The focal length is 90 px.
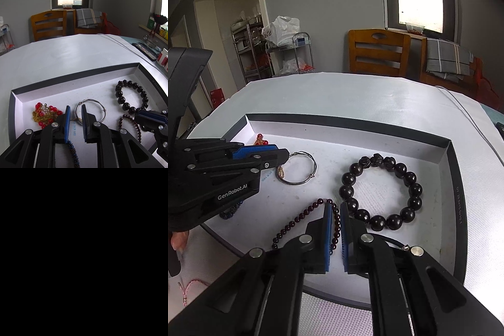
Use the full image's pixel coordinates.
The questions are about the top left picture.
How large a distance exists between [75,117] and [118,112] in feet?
0.255

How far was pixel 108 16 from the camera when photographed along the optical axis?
884 mm

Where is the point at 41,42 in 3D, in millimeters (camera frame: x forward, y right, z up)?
(315, -180, 183)

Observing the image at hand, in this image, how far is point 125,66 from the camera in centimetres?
18.4

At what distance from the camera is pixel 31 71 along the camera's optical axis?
0.195 metres

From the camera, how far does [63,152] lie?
9.2 centimetres

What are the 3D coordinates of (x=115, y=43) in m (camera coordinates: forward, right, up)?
(0.364, 0.155, 0.195)

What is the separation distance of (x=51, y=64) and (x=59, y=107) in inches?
5.09

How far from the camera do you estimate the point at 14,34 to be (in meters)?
0.647

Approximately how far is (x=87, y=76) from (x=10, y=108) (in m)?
0.140

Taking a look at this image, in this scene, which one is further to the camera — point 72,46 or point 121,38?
point 121,38

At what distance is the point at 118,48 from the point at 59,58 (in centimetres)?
24.8

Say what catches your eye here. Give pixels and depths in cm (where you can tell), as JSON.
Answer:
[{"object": "dark red bead strand", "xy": [121, 121]}, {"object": "blue bead bracelet", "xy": [75, 155]}, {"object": "white-covered bench", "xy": [48, 57], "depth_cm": 23.9}, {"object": "large black bead bracelet", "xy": [125, 95]}, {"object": "thin silver bangle", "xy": [102, 107]}]

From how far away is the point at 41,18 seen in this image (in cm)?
67.8

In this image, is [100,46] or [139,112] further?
[100,46]

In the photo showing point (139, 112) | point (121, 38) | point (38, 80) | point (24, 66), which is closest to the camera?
point (139, 112)

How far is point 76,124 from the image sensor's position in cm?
12.2

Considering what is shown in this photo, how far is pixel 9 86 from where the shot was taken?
0.155m
